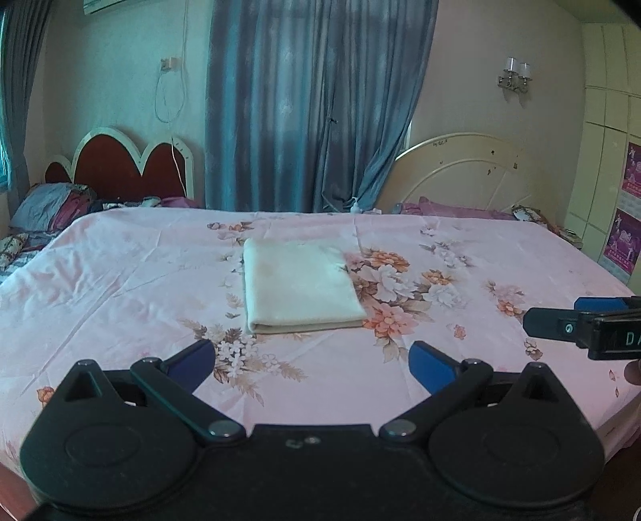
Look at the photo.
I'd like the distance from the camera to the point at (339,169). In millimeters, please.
1908

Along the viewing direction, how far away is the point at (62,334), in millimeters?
364

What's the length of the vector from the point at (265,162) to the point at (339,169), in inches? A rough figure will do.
20

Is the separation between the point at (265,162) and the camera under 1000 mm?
no

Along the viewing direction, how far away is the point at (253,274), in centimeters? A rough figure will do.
52

